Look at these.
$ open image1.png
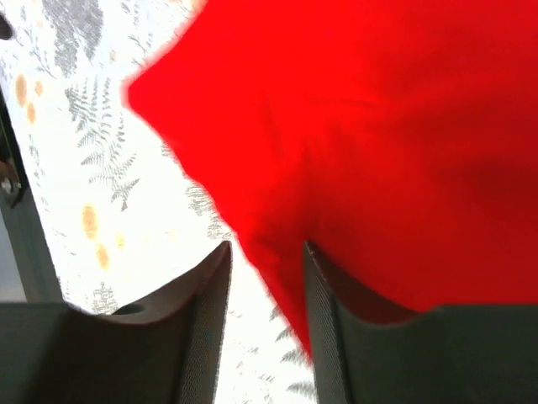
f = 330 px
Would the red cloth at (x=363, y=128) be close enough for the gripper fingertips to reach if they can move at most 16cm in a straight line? yep
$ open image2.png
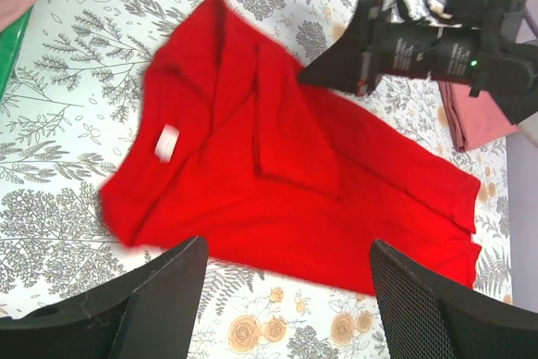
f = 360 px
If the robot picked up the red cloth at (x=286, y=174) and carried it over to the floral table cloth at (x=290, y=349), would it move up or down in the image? down
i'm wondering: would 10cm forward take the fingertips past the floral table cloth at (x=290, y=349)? yep
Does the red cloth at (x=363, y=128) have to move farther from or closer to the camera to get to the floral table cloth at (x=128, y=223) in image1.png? farther
